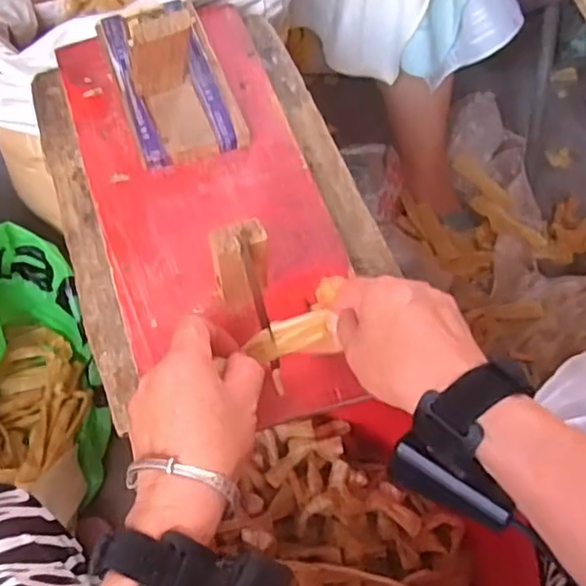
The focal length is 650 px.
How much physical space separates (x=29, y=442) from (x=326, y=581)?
47.1 centimetres

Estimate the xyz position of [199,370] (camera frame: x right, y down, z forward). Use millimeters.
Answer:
(-51, 42, 351)

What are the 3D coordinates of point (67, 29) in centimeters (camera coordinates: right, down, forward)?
(-20.1, -23.4, 56.1)

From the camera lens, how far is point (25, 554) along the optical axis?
400 mm

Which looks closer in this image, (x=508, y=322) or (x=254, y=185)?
(x=254, y=185)

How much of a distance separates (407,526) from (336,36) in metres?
0.555

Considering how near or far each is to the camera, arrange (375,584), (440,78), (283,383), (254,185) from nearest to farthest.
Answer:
(283,383)
(254,185)
(375,584)
(440,78)

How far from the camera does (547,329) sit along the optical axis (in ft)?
2.859

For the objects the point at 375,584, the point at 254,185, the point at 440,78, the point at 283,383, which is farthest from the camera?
the point at 440,78

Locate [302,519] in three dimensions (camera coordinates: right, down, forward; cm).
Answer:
(0.6, 19.6, 56.8)

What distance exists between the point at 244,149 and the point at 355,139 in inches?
24.93

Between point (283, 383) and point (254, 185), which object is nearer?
point (283, 383)

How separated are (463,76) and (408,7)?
18.13 inches

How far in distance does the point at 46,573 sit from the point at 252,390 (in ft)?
0.594

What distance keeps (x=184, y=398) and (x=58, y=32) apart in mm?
398

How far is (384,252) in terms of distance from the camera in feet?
1.641

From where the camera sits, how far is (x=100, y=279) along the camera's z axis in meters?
0.480

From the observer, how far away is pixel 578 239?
1.002 m

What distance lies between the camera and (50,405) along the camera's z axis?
2.701 ft

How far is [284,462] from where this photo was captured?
0.604 m

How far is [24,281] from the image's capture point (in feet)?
2.812

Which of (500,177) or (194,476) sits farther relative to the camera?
(500,177)

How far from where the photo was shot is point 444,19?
0.765 meters
